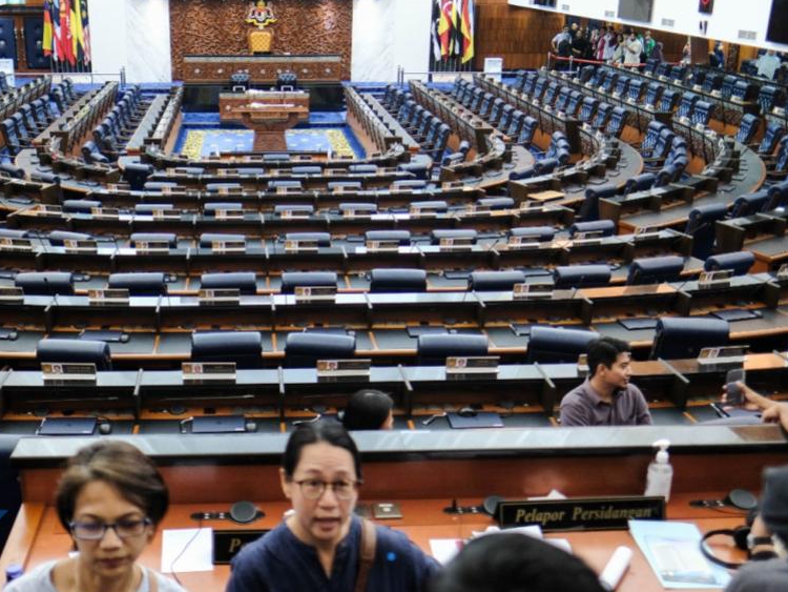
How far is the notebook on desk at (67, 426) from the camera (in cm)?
486.7
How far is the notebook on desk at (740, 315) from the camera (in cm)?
652.3
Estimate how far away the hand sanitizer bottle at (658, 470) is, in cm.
283.6
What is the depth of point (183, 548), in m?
2.750
